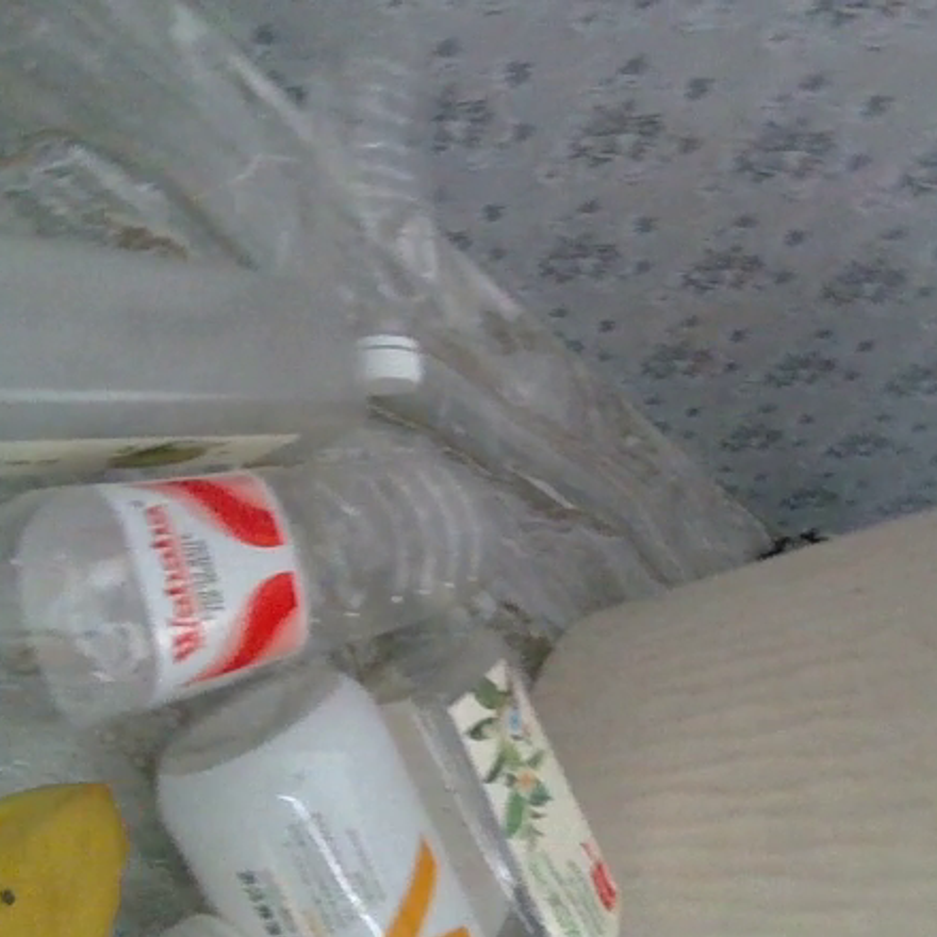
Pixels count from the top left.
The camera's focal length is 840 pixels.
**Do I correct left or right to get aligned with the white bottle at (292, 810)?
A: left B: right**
A

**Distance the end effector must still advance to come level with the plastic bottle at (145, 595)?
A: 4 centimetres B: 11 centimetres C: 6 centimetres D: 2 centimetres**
B

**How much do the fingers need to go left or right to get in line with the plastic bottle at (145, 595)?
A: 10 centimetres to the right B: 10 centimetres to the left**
B

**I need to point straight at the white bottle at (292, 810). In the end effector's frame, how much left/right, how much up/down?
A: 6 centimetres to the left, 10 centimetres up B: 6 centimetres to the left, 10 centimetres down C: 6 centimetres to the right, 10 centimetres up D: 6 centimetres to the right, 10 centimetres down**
B

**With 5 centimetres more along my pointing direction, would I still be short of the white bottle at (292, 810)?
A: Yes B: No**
A

